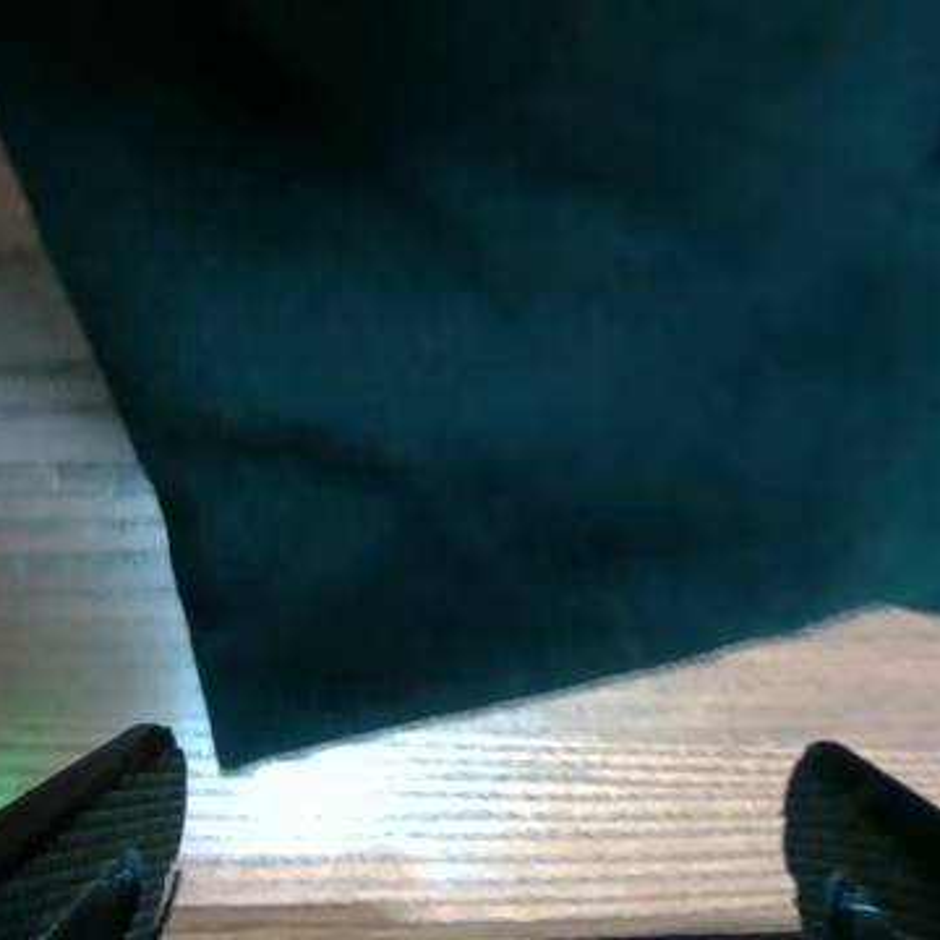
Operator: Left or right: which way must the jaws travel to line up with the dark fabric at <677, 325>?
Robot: right
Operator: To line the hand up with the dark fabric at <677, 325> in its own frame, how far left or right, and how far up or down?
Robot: right by 0.9 inches, then up by 1.7 inches
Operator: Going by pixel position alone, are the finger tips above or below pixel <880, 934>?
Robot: above
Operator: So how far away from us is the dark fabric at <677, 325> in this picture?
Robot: approximately 4.0 inches
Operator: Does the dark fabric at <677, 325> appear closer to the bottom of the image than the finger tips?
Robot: no
